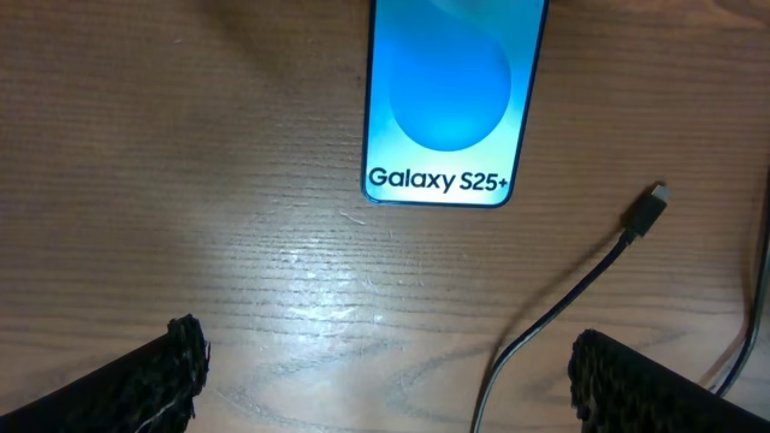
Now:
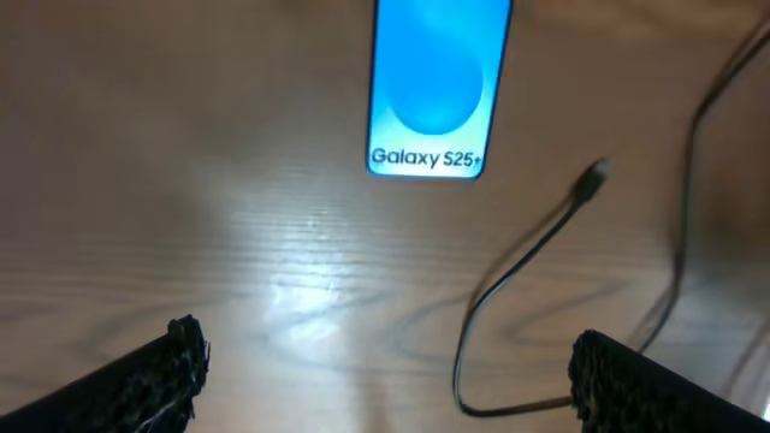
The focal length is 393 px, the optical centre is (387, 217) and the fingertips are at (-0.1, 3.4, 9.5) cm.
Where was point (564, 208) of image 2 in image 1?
[613, 241]
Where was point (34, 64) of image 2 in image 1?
out of view
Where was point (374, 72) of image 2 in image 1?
[372, 73]
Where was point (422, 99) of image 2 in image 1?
[434, 107]
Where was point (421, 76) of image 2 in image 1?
[432, 78]
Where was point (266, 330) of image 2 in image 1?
[244, 383]
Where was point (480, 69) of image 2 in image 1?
[509, 70]
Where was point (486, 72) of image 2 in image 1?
[516, 74]
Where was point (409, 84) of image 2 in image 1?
[416, 89]
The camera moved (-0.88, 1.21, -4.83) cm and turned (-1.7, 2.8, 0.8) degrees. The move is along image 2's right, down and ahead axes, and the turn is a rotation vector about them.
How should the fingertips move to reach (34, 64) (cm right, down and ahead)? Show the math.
Match in image 1: out of view, so can't triangulate
Depth ≈ 19.3 cm
Right of the camera ≈ -17.6 cm
Down from the camera ≈ -7.6 cm
Offset = (right, down, depth) − fingertips = (-17.6, -7.6, 19.3) − (-0.1, 3.4, 9.5) = (-17.5, -11.0, 9.8) cm
Between the fingers? no
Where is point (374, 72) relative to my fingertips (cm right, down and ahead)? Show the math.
Match in image 1: (372, 73)
Lens distortion: small
Corrected for the turn = (372, 73) rotated by (1.7, -2.8, -0.8) degrees = (350, 59)
Disparity in x = 350 − 374 = -24 px
Pixels from centre = 350 − 387 = -37 px
Depth = (focal length × move right − pixels from centre × move ahead) / disparity = (393 × (-0.88) − (-37) × (-4.83)) / (-24) = (-345.84 − 178.71) / (-24) = -524.55 / (-24) = 21.9 cm
Right of the camera = (x − centre x) × depth / focal length = (374 − 387) × 21.9 / 393 = -0.7 cm
Down from the camera = (y − centre y) × depth / focal length = (72 − 217) × 21.9 / 393 = -8.1 cm
Offset = (right, down, depth) − fingertips = (-0.7, -8.1, 21.9) − (-0.1, 3.4, 9.5) = (-0.6, -11.5, 12.4) cm
Between the fingers? no
